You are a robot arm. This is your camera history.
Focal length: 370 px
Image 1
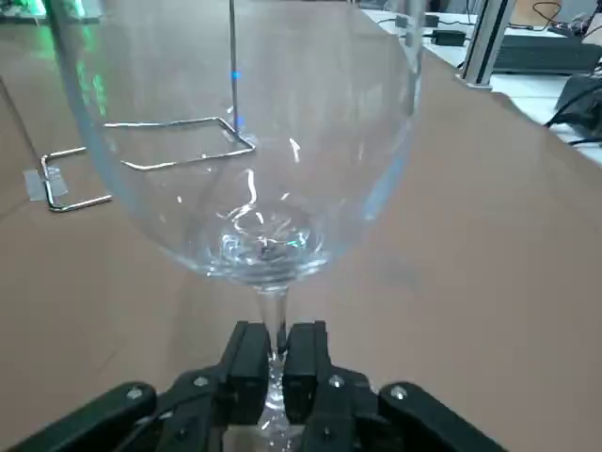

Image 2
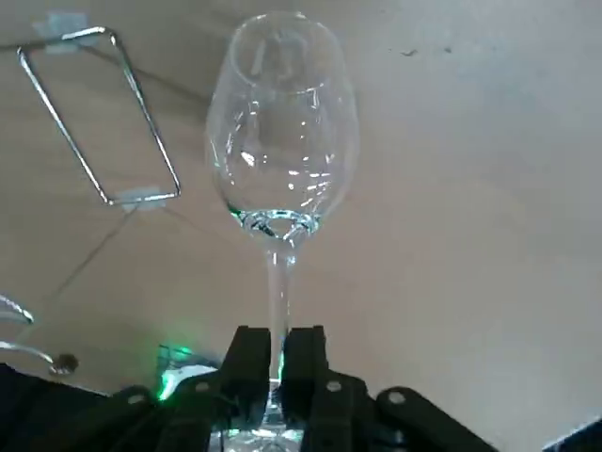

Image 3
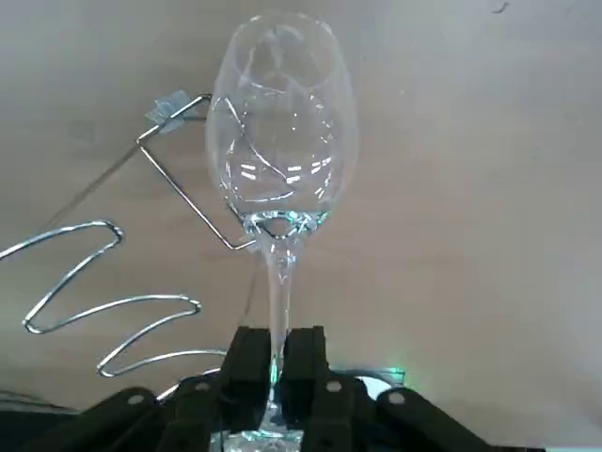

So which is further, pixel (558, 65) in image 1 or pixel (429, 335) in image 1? Pixel (558, 65) in image 1
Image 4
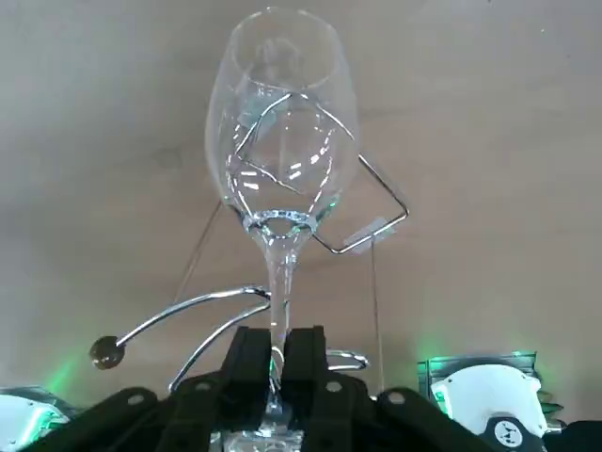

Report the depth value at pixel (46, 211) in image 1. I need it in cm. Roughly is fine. About 31 cm
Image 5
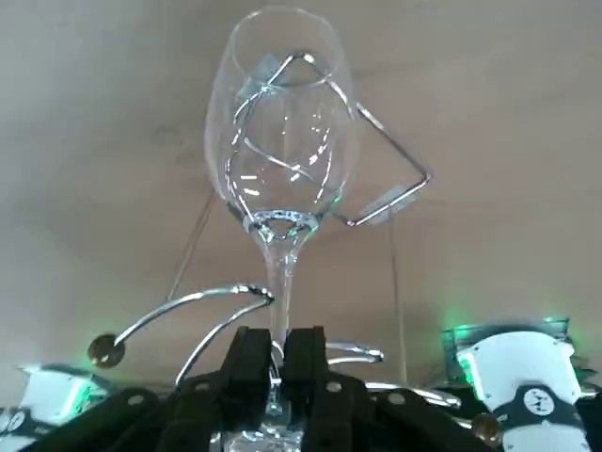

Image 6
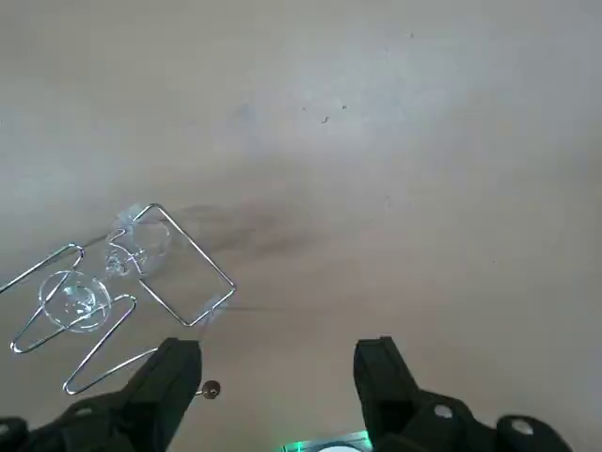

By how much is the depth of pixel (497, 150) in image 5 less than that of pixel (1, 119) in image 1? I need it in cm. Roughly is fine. 10 cm
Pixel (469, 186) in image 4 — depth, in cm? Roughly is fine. About 41 cm
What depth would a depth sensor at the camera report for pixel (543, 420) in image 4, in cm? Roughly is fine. About 60 cm
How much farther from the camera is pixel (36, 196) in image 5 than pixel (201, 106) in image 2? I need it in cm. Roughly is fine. 7 cm
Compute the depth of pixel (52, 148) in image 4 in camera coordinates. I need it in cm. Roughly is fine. About 41 cm
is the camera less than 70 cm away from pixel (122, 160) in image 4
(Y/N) Y
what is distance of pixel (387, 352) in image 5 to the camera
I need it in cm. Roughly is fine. About 71 cm
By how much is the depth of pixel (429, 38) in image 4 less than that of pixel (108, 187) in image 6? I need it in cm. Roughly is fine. 26 cm
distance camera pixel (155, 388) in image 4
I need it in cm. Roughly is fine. About 80 cm
